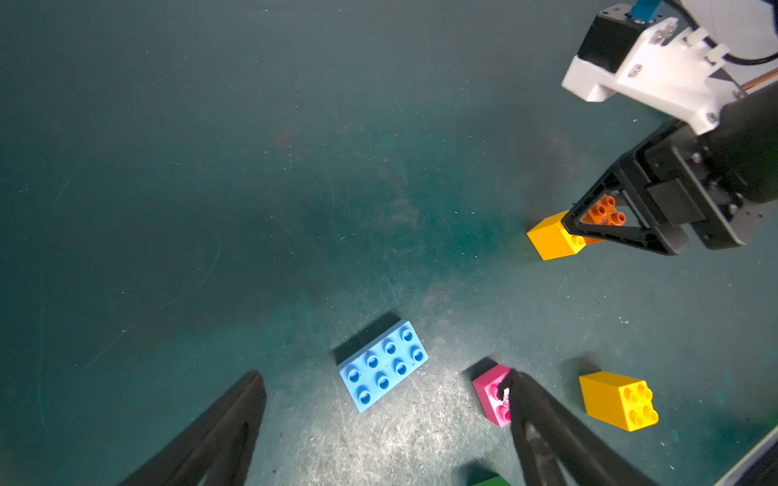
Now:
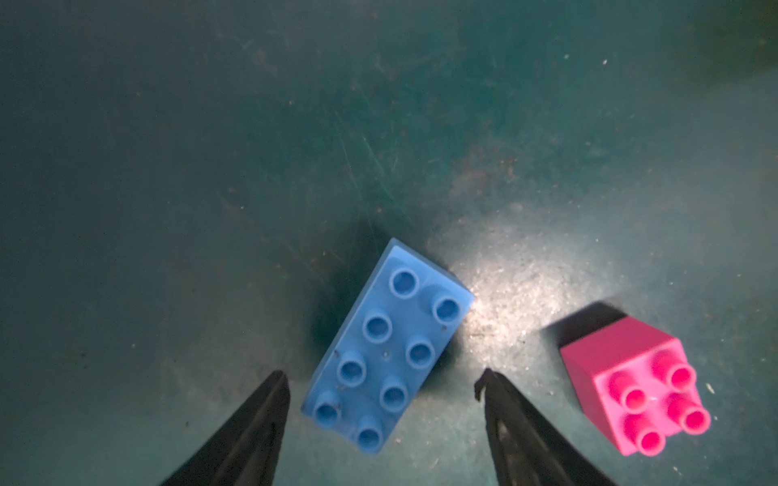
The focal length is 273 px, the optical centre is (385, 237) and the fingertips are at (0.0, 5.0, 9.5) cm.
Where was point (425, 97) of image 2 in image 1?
[412, 264]
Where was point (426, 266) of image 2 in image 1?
[415, 334]
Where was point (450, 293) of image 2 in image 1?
[421, 349]
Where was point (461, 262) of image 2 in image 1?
[427, 336]
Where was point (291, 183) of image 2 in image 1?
[355, 296]
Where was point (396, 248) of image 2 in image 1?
[407, 322]
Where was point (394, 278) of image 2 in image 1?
[404, 333]
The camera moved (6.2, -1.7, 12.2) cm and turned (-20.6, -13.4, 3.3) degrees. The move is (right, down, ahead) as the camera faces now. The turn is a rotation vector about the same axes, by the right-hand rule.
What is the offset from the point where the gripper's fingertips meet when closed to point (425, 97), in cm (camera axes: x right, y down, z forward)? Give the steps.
Same point in image 1: (412, 264)
Lens distortion: small, but non-square pixels can throw off triangulation
Depth ≈ 9.6 cm
Right of the camera ≈ 1.4 cm
Down from the camera ≈ -4.6 cm
Offset = (right, down, depth) − fingertips = (1.4, -4.6, 9.6) − (0.0, 5.0, 9.5) = (1.4, -9.6, 0.1) cm
Is that point where the fingertips would close? no
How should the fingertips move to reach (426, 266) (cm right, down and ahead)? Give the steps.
Same point in image 1: (415, 334)
Lens distortion: small
Corrected for the turn = (415, 334) rotated by (20.6, 13.4, -3.3) degrees = (482, 230)
Shift in x = 482 − 426 = 56 px
Pixels from centre = 482 − 385 = 97 px
Depth = (focal length × move right − pixels from centre × move ahead) ÷ shift = (273 × 6.2 − 97 × 12.2) ÷ 56 = (1692.6 − 1183.4) ÷ 56 = 509.2 ÷ 56 = 9.1 cm
Right of the camera = (x − centre x) × depth ÷ focal length = (426 − 385) × 9.1 ÷ 273 = 1.4 cm
Down from the camera = (y − centre y) × depth ÷ focal length = (266 − 237) × 9.1 ÷ 273 = 1.0 cm
Offset = (right, down, depth) − fingertips = (1.4, 1.0, 9.1) − (0.0, 5.0, 9.5) = (1.4, -4.0, -0.4) cm
Is that point where the fingertips would close? no
